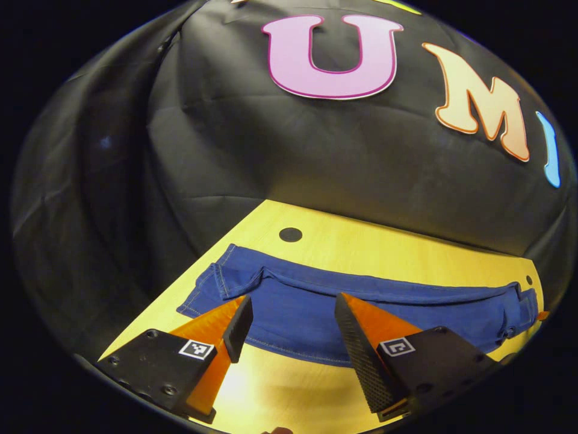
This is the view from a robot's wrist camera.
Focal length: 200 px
Q1. quick check: the spot at pixel (216, 181) or the spot at pixel (448, 256) closer to cam?
A1. the spot at pixel (448, 256)

Q2. Any idea how far the spot at pixel (315, 315) is from the spot at pixel (332, 270) (cm)?
A2. 12.3 cm

Q3. which is nearer, the spot at pixel (428, 196) or the spot at pixel (315, 315)
A3. the spot at pixel (315, 315)

